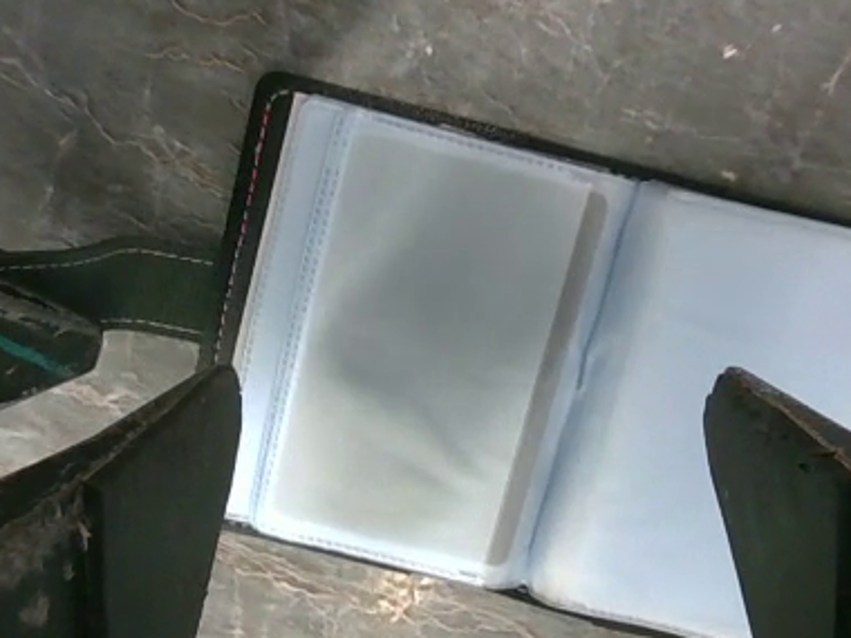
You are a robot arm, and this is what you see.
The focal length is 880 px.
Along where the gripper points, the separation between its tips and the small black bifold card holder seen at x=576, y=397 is 0.8 in.
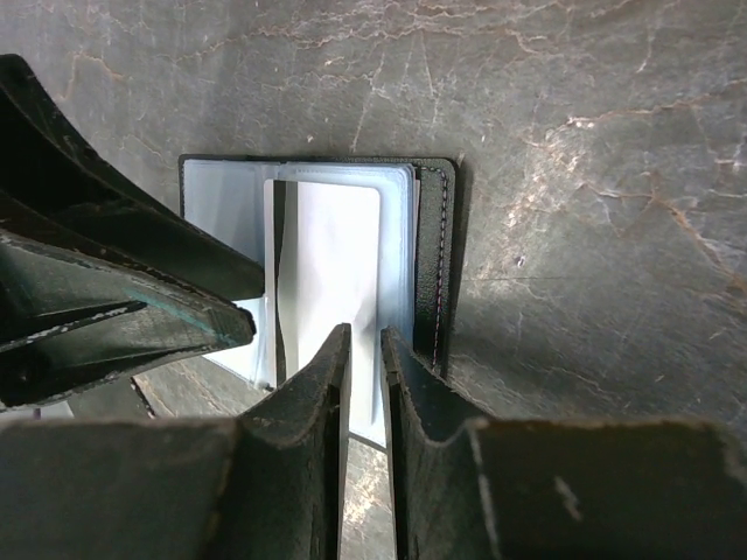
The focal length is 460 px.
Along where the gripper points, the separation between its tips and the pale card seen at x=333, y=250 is 1.1 in.
